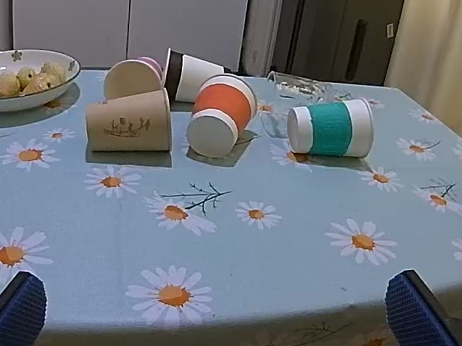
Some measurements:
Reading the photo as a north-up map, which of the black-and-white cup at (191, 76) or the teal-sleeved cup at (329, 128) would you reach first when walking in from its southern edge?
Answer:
The teal-sleeved cup.
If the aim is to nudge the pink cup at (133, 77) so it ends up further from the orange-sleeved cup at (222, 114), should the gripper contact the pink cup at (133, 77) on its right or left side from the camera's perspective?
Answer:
Right.
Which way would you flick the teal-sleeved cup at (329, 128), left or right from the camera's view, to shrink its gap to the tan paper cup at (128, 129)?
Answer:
Left.
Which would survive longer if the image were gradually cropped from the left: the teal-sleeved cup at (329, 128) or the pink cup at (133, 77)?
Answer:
The teal-sleeved cup.
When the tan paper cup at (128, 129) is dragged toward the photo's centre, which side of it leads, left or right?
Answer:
Right.
